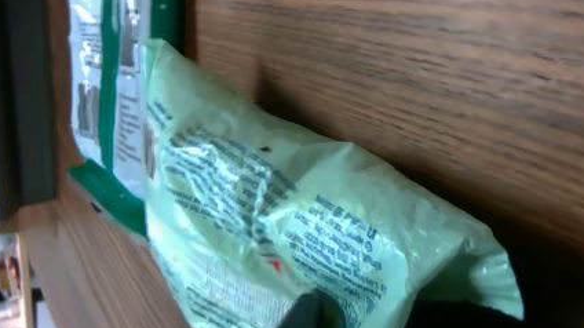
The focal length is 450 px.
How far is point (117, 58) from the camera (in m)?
0.215
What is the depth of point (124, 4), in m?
0.192
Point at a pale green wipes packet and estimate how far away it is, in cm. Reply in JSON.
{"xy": [285, 215], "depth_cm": 9.2}
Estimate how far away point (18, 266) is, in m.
1.686
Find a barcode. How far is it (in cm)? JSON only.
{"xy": [90, 91], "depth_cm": 24.3}
